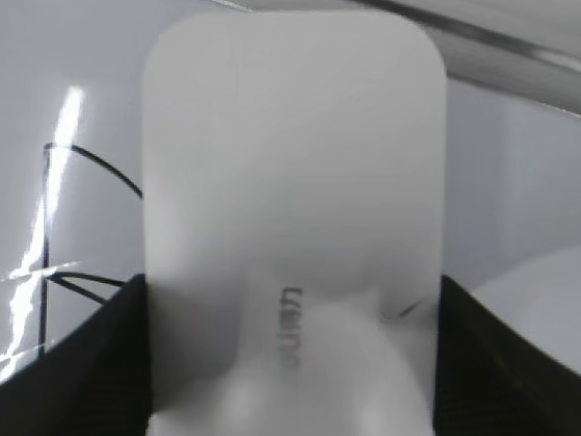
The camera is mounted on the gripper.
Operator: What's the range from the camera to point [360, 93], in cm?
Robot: Roughly 10 cm.
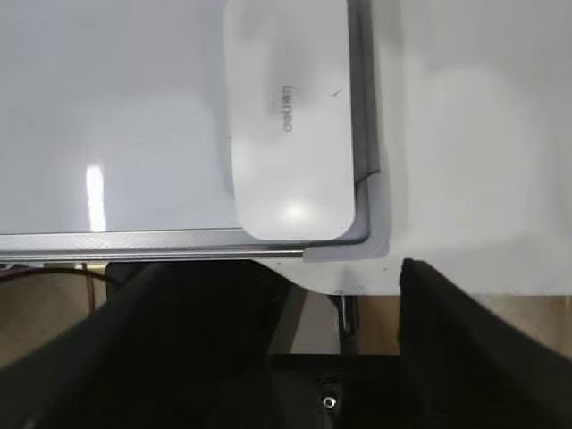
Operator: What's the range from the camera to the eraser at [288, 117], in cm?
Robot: Roughly 21 cm.
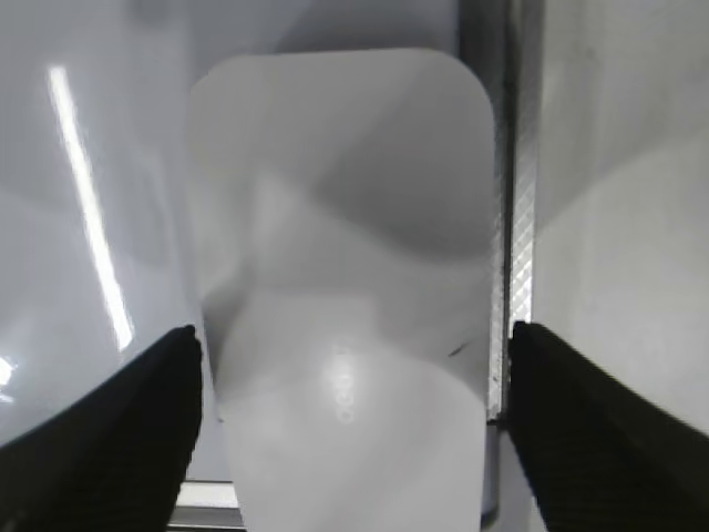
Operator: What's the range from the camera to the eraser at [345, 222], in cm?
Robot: Roughly 11 cm.
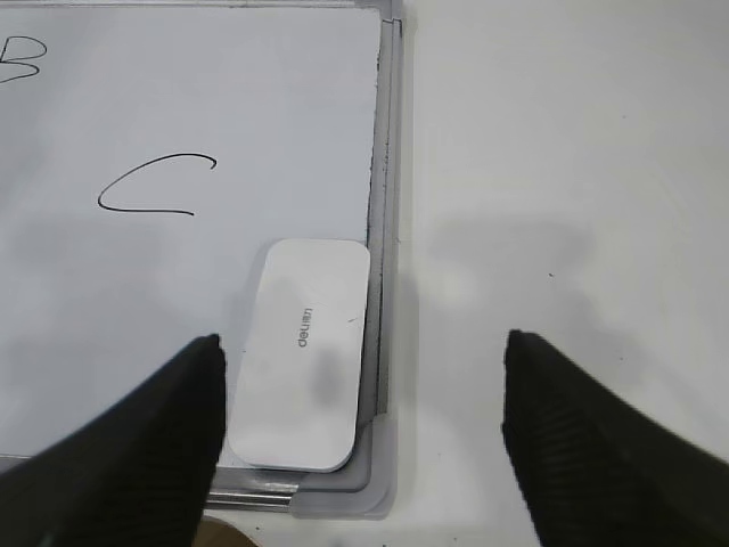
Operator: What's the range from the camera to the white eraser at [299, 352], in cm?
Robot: Roughly 28 cm.
